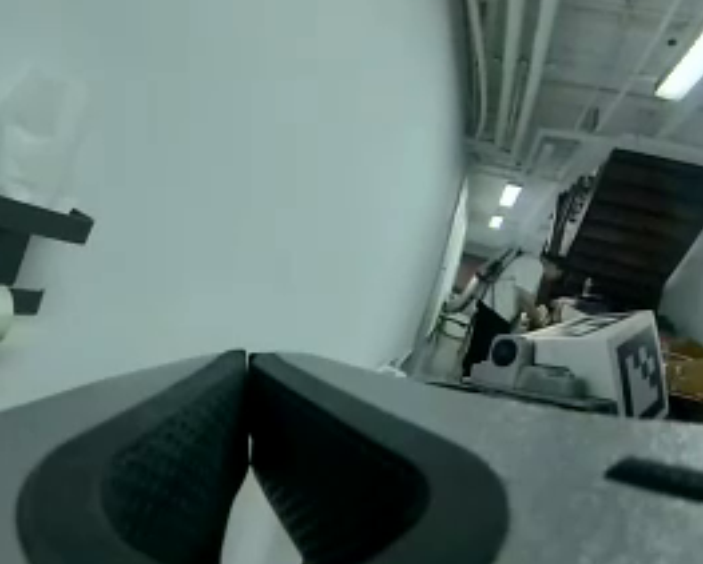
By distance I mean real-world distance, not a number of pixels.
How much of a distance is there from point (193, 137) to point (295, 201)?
1.126 feet

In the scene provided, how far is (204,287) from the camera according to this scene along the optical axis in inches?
23.35

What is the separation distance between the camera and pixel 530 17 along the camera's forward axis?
1.97 meters

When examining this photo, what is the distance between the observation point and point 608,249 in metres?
4.79

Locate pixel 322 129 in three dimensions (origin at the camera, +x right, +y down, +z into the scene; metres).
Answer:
(-0.052, -0.310, 0.795)

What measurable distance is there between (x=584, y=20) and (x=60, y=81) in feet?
9.21

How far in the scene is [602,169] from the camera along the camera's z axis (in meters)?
3.93

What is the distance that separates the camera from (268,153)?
0.63 meters

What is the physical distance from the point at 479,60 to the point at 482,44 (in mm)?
170

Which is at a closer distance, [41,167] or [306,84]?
[41,167]

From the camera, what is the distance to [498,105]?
9.570 feet

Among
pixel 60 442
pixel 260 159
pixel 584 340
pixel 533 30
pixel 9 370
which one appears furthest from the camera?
pixel 533 30

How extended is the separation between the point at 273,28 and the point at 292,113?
0.17 metres

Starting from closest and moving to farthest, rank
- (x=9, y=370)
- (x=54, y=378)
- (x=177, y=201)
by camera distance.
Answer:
1. (x=9, y=370)
2. (x=54, y=378)
3. (x=177, y=201)

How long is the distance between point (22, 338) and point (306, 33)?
2.084 feet

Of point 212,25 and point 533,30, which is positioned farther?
point 533,30

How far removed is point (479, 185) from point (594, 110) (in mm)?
2290

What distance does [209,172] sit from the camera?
51.0 centimetres

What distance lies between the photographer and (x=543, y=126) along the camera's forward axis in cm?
351.9

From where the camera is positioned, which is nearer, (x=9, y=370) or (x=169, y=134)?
(x=9, y=370)

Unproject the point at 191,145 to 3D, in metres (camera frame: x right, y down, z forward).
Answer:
(-0.198, -0.166, 0.455)

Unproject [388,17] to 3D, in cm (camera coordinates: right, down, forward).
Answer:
(14.1, -72.1, 98.8)

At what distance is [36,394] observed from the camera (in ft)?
1.21
